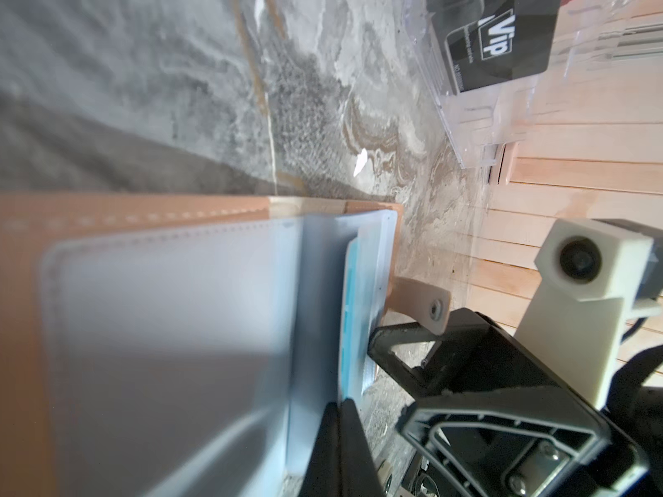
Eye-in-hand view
Prompt: Of the point at (78, 89) and the point at (263, 255), which sits deeper in the scene?
Response: The point at (263, 255).

Prompt: For my depth test, please say which of the point at (421, 147) and the point at (291, 440) is the farther object.
Response: The point at (421, 147).

Prompt: Give me the range from the camera to the point at (270, 219). In inches, please. Roughly is fine.
Response: About 3 inches.

Prompt: what depth is the point at (240, 98) at
In inches, please. Roughly is fine.
Response: About 3 inches.

Prompt: Need depth of the point at (288, 336) from the camera. In inches, please. Roughly is fine.
Response: About 4 inches.

Prompt: Distance between the point at (78, 89) and the point at (263, 255) please
In inches, please. Roughly is fine.
Response: About 2 inches.

